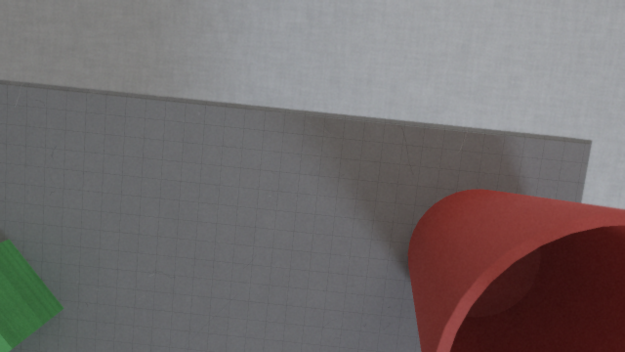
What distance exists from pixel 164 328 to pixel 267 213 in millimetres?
74

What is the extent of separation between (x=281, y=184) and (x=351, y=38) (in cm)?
64.0

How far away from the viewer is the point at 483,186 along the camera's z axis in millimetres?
232

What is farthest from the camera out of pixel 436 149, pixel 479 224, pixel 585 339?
pixel 436 149

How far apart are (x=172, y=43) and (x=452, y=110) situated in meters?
0.468

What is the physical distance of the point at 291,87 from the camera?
0.840m

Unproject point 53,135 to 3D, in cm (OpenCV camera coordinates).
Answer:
(-11.7, -1.8, 23.3)

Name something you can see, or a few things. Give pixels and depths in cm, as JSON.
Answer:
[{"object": "cup", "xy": [531, 292], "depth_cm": 23.1}]

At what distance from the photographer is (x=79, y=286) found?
0.794 feet

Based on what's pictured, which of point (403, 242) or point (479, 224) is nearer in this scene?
point (479, 224)

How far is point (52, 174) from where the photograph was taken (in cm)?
23.5

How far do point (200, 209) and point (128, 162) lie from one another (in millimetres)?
39

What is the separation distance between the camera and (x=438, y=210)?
21.4 cm

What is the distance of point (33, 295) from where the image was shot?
9.09 inches

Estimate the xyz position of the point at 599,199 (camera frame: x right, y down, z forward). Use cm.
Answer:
(47.5, 4.0, 85.5)

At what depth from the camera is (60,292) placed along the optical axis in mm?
243

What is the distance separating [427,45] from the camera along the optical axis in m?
0.827

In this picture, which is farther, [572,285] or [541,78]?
[541,78]
